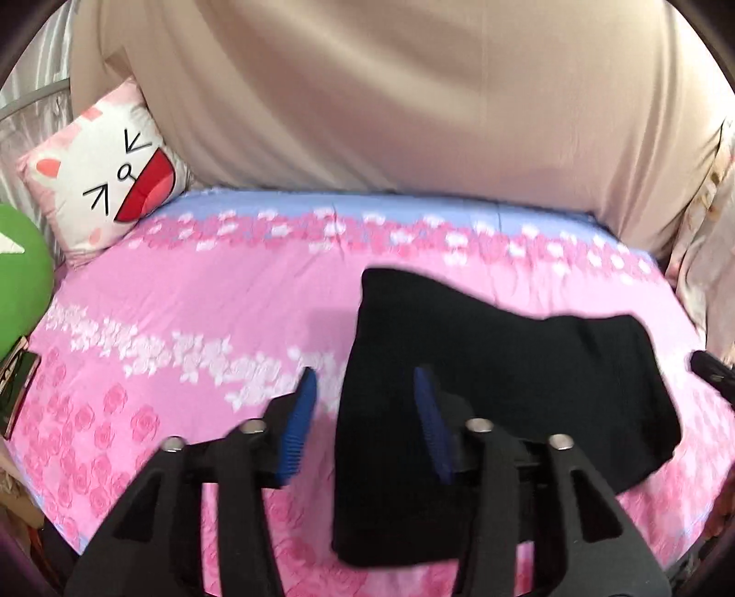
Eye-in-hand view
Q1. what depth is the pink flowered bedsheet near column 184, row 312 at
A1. 290 mm

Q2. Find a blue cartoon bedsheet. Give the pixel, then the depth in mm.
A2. I can't tell, because I don't see any blue cartoon bedsheet.

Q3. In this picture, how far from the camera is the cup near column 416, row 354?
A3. I can't find the cup in this picture.

